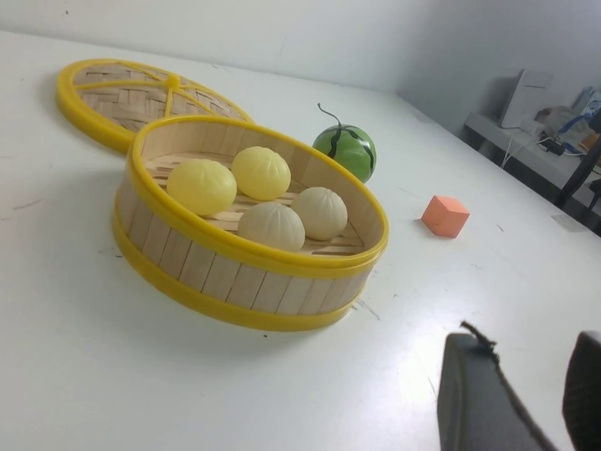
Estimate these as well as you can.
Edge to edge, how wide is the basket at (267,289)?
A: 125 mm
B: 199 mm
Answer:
B
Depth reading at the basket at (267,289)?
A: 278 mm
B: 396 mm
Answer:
B
